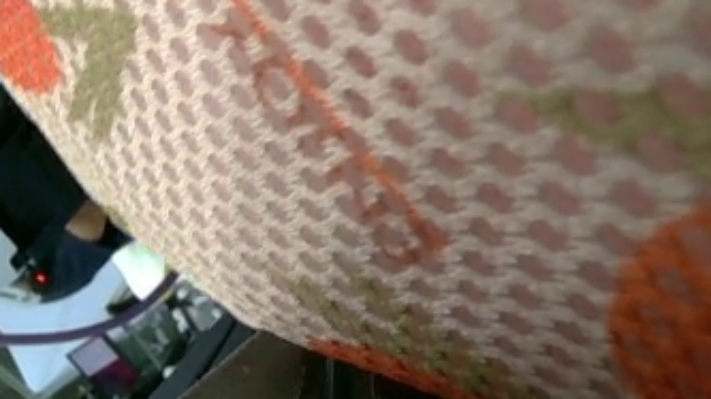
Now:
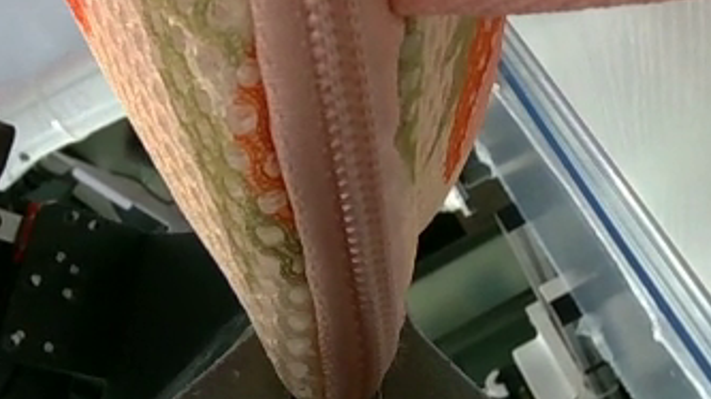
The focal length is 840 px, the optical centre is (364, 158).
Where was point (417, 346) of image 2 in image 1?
on the gripper
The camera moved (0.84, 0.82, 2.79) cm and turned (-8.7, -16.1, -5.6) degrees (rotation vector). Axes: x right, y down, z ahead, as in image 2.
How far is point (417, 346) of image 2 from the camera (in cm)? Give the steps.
In image 1: it moves with the camera, so can't triangulate
Estimated depth: about 9.9 cm
